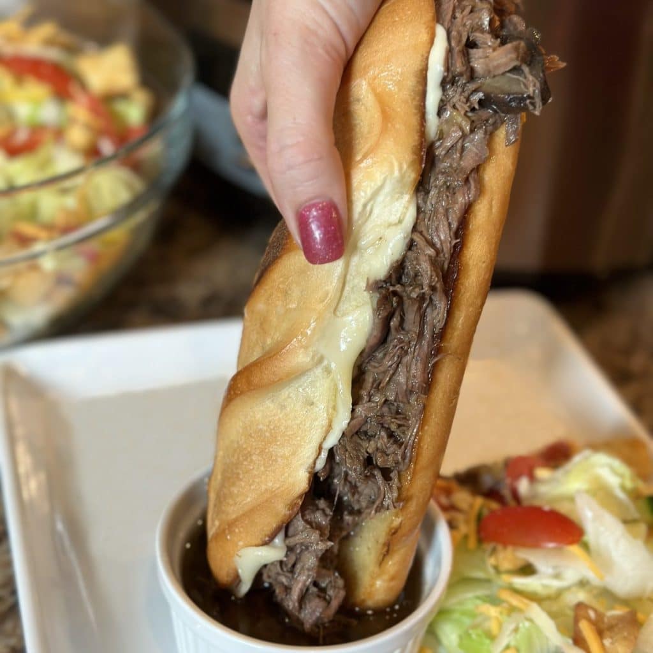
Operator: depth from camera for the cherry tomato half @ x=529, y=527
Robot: I'd estimate 34.2 cm.
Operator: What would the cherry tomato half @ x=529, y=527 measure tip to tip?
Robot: Roughly 2.7 cm at its longest.
